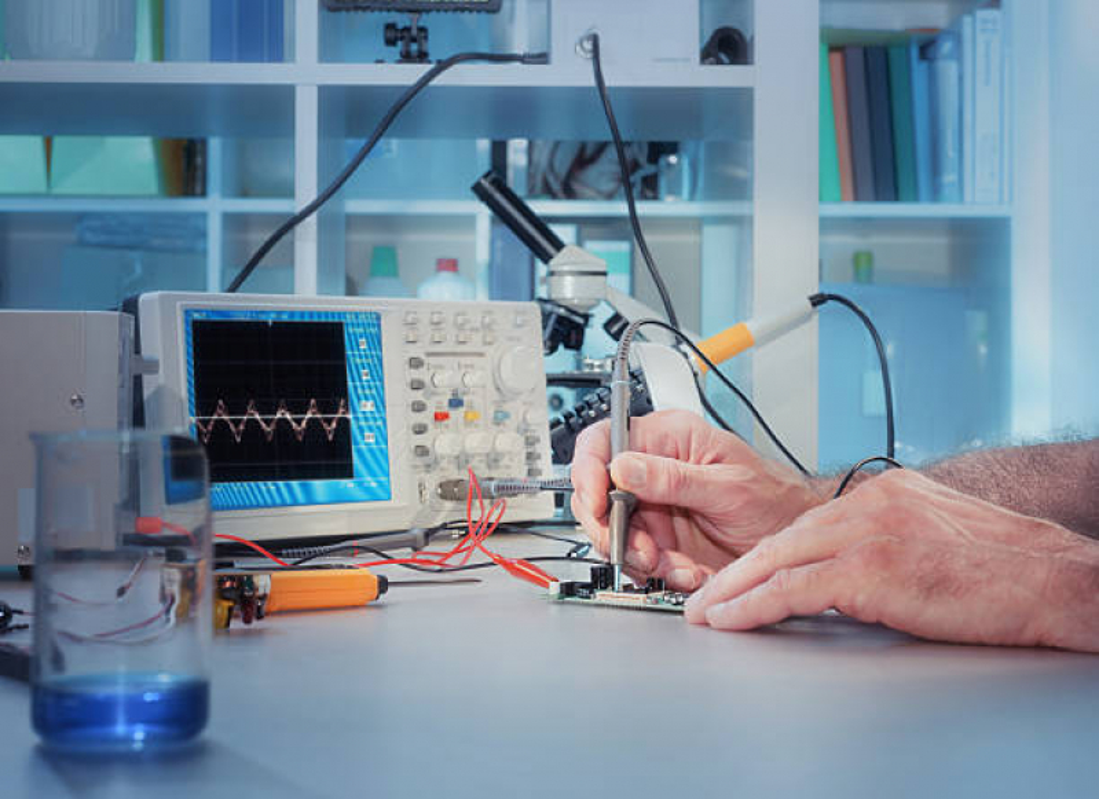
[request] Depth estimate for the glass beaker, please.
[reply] Measured from the camera, the glass beaker is 92 cm away.
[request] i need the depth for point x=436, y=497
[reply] Point x=436, y=497 lies at roughly 157 cm from the camera.
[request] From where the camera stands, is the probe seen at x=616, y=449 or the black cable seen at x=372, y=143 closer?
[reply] When the probe seen at x=616, y=449 and the black cable seen at x=372, y=143 are compared by distance to the camera, the closer is the probe.
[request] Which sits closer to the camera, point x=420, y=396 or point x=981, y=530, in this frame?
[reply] Of point x=420, y=396 and point x=981, y=530, the one in front from the camera's view is point x=981, y=530.
